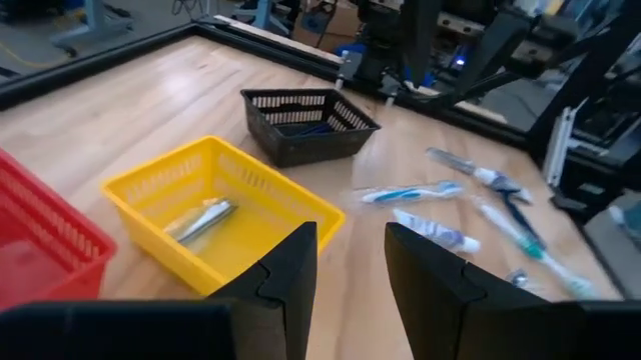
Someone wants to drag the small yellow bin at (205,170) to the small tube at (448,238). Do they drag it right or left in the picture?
right
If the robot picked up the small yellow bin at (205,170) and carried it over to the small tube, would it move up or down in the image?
down
